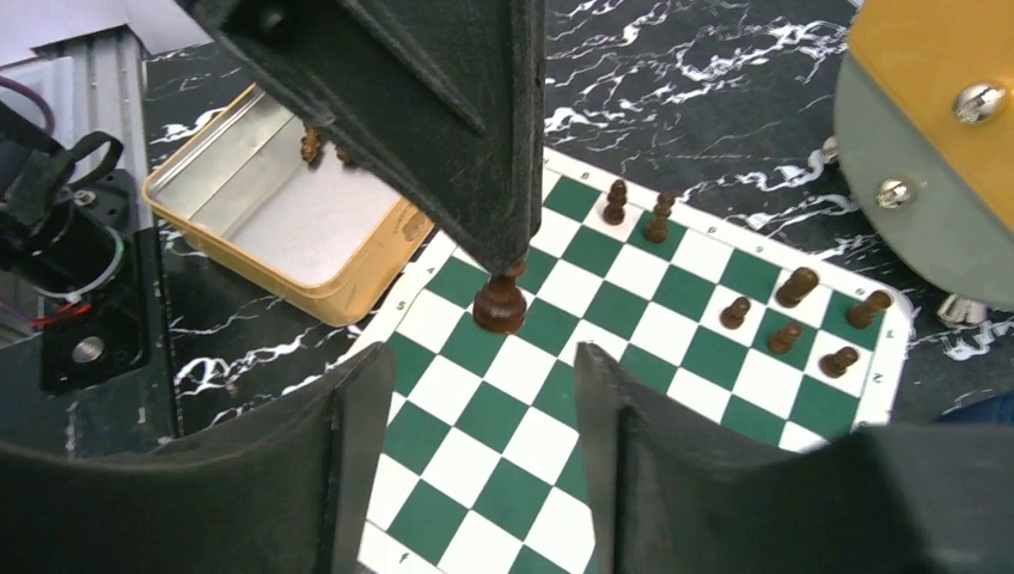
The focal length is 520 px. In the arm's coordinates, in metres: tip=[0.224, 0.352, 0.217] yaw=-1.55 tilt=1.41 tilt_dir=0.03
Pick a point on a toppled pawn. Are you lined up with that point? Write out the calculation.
Toppled pawn: at (860, 313)
Going straight down, the gripper lands at: (509, 486)
Offset right in the picture: about 0.241 m
Offset up in the picture: about 0.103 m
Picture right, in the arm's axes = (cos(yaw), sin(yaw)) = (cos(-1.55), sin(-1.55)) = (0.021, -1.000)
Picture up, in the arm's axes = (-sin(yaw), cos(yaw)) = (1.000, 0.021)
Move = offset right * picture right + offset up * picture up = 0.241 * (0.021, -1.000) + 0.103 * (1.000, 0.021) = (0.108, -0.239) m
Target = tip + move = (0.224, 0.352) + (0.108, -0.239) = (0.332, 0.113) m
Length of the move = sqrt(0.108^2 + (-0.239)^2) = 0.262 m
Lined up (within 0.02 m)? 0.262 >= 0.02, so no
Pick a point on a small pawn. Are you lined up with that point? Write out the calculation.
Small pawn: at (614, 214)
Going straight down, the gripper lands at: (509, 486)
Offset right in the picture: about 0.084 m
Offset up in the picture: about 0.195 m
Picture right, in the arm's axes = (cos(yaw), sin(yaw)) = (cos(-1.55), sin(-1.55)) = (0.021, -1.000)
Picture up, in the arm's axes = (-sin(yaw), cos(yaw)) = (1.000, 0.021)
Move = offset right * picture right + offset up * picture up = 0.084 * (0.021, -1.000) + 0.195 * (1.000, 0.021) = (0.197, -0.080) m
Target = tip + move = (0.224, 0.352) + (0.197, -0.080) = (0.421, 0.272) m
Length of the move = sqrt(0.197^2 + (-0.080)^2) = 0.213 m
Lined up (within 0.02 m)? 0.213 >= 0.02, so no
